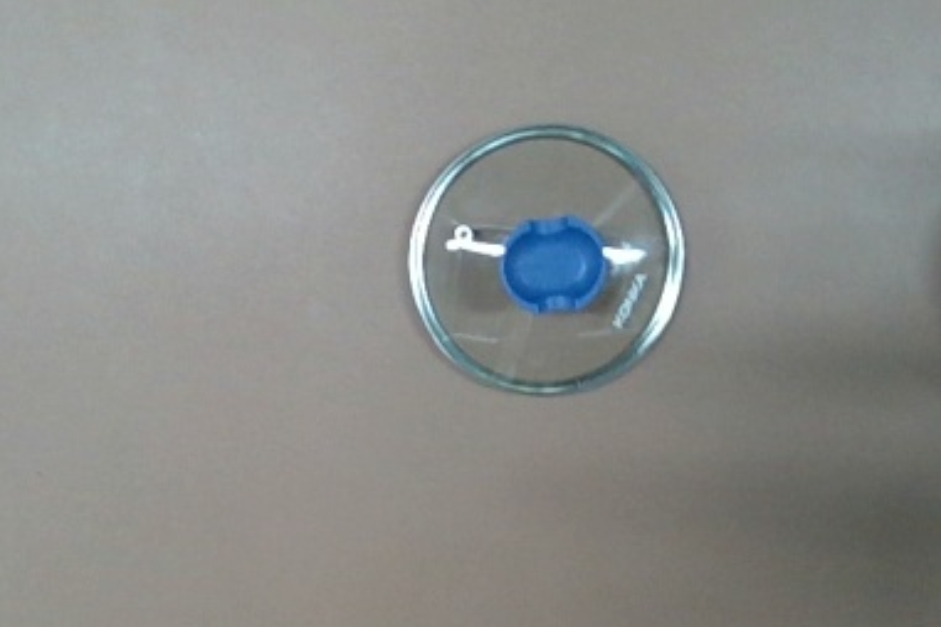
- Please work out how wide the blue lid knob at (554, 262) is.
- 0.059 m
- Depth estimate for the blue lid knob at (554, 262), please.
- 0.570 m
